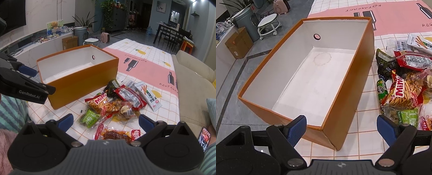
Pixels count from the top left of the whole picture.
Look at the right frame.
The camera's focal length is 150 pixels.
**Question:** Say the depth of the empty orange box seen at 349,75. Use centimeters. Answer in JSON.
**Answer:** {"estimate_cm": 24.6}

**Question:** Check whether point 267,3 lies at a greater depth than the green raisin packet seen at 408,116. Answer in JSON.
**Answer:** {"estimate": true}

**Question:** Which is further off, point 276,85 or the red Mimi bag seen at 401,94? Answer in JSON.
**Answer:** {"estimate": "point 276,85"}

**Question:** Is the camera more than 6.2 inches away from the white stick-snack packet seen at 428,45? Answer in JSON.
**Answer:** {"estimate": true}

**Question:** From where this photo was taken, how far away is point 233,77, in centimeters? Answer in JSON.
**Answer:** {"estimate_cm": 131.4}

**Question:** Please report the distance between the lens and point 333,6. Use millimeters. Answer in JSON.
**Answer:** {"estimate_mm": 702}

